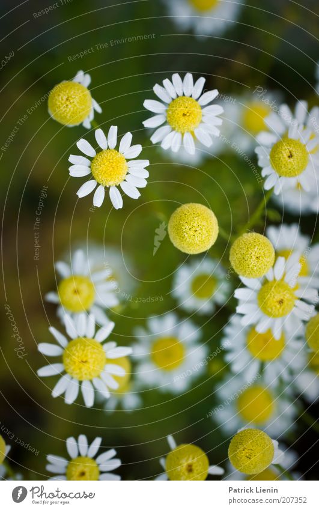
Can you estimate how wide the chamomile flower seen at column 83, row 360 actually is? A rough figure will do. 2 centimeters
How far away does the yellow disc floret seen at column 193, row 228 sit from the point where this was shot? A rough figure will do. 11 centimeters
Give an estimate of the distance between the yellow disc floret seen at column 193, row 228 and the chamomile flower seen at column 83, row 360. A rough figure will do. 3 centimeters
